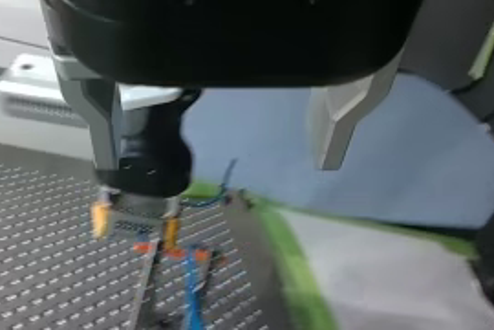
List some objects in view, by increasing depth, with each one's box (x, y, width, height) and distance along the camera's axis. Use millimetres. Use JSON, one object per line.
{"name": "orange plastic part", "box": [165, 216, 14, 33], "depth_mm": 423}
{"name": "orange plastic part", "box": [91, 202, 19, 36], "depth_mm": 425}
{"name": "green tape", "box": [254, 202, 84, 128], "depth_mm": 541}
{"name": "green tape", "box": [181, 182, 39, 16], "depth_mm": 705}

